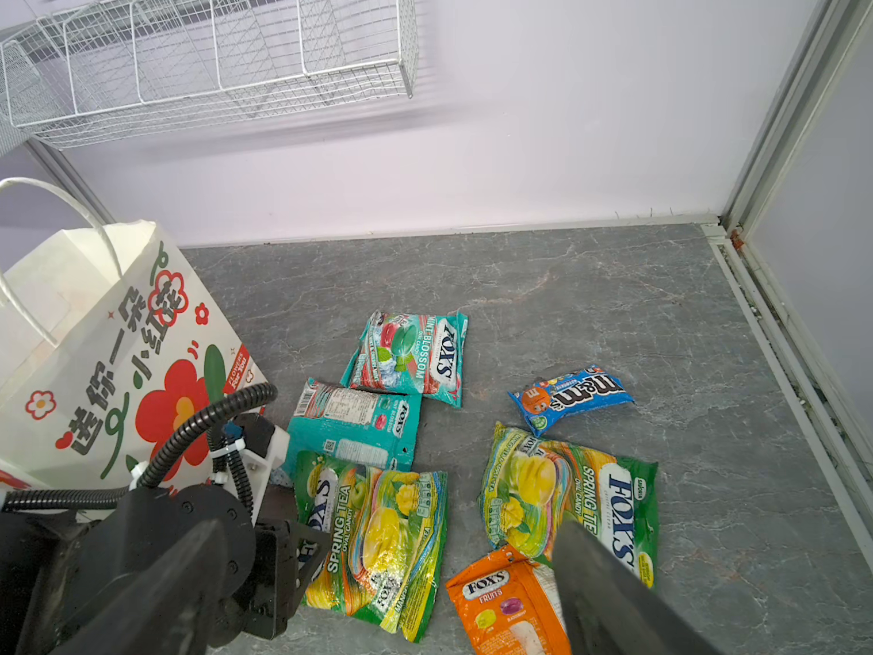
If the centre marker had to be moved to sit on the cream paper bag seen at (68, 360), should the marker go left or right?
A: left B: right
A
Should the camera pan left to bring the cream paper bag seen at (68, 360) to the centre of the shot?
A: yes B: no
A
